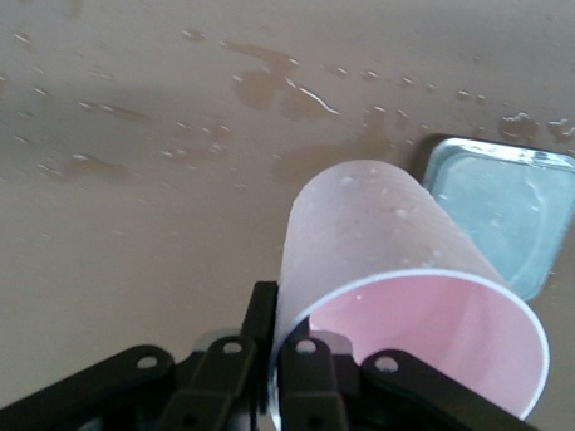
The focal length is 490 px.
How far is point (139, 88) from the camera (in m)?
0.394
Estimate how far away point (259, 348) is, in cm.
12.6
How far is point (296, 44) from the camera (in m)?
0.397
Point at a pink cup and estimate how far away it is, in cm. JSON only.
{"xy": [381, 272], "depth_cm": 11.6}
